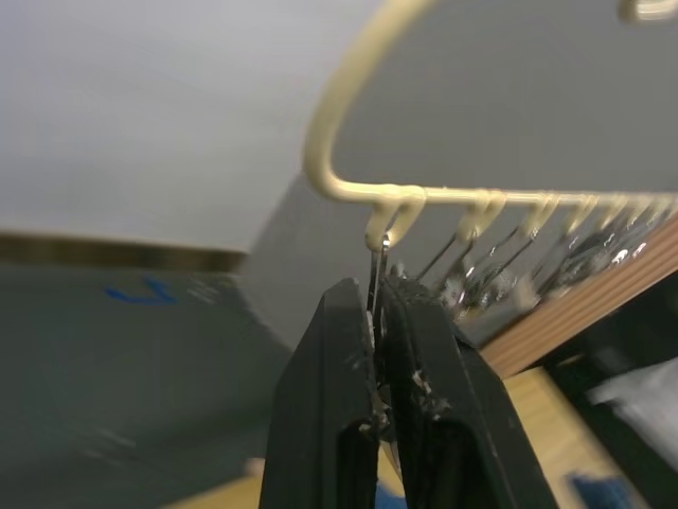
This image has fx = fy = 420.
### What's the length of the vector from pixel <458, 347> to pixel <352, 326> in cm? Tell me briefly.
Pixel <352, 326> lies at a distance from pixel <458, 347> of about 1.9cm.

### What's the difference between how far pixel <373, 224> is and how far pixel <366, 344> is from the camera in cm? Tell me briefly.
Relative to pixel <366, 344>, pixel <373, 224> is further back by 2.8cm.

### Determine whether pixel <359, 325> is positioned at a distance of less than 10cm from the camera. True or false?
true

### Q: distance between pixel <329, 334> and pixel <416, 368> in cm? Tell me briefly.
The distance separating pixel <329, 334> and pixel <416, 368> is roughly 1.6cm.

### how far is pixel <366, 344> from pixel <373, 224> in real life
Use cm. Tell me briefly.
The 3D distance between pixel <373, 224> and pixel <366, 344> comes to 3.6cm.

